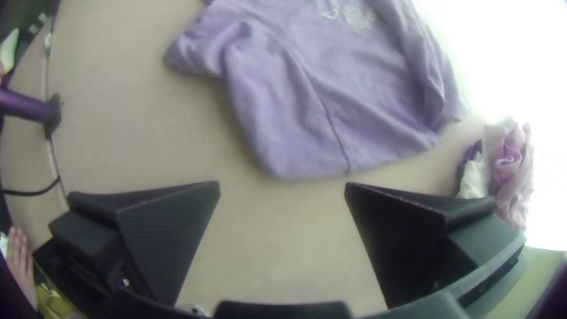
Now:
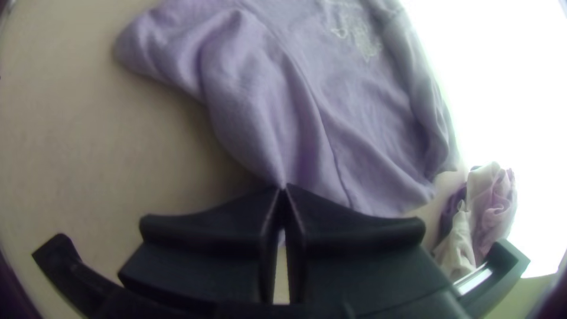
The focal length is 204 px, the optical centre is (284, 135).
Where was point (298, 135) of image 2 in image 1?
[296, 98]
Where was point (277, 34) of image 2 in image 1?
[275, 31]
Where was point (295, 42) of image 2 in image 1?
[290, 33]
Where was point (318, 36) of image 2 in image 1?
[308, 24]
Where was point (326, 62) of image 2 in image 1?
[317, 42]
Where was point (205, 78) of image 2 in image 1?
[230, 72]
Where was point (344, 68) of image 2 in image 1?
[333, 44]
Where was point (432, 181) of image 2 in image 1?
[435, 130]
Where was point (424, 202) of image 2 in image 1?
[424, 148]
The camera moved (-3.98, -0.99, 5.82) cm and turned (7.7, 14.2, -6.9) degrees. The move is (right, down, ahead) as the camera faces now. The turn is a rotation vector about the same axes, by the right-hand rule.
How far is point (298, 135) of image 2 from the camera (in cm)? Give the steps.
In image 1: (296, 98)
Lens distortion: small
Without the rotation = (296, 98) rotated by (-7.7, -14.2, 6.9) degrees = (248, 124)
Parallax in x = 248 - 298 = -50 px
Pixels from centre = 248 - 284 = -36 px
Depth = (focal length × move right - pixels from centre × move ahead) / parallax = (204 × (-3.98) - (-36) × 5.82) / (-50) = (-811.92 - (-209.52)) / (-50) = -602.4 / (-50) = 12.0 cm
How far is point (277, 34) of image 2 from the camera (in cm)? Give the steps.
In image 1: (275, 31)
Lens distortion: too large to triangulate
Depth ≈ 13.3 cm
